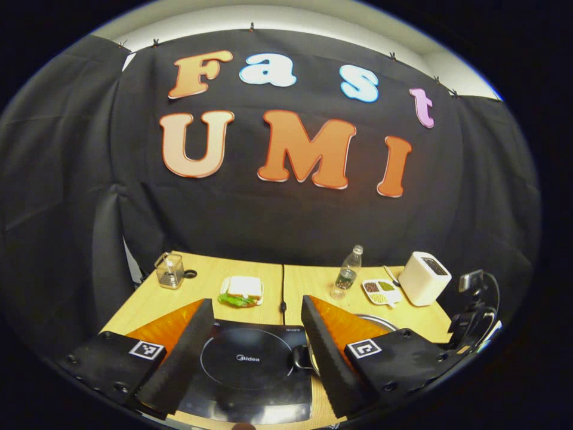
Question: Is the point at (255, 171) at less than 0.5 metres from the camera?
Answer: No

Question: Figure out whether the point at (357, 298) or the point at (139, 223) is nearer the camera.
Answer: The point at (357, 298)

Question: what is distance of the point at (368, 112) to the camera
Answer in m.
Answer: 0.629 metres

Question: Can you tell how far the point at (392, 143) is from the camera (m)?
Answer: 0.664 metres

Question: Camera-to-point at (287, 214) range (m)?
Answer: 0.779 metres

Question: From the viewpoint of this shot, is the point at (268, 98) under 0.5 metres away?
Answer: No

